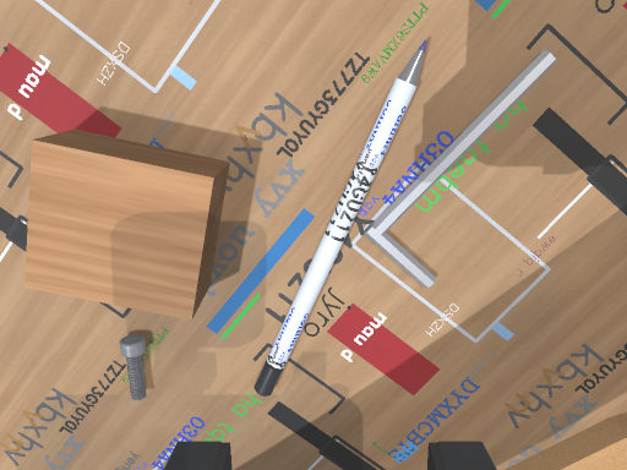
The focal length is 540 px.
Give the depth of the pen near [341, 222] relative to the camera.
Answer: The camera is 0.190 m from the pen near [341, 222].
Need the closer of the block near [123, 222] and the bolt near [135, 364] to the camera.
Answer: The block is the nearer one.
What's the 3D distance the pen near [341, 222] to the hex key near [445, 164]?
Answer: Just about 0.041 m.
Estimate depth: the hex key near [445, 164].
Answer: 0.186 m, roughly.
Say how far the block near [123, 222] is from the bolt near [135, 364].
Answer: It comes to 0.068 m.
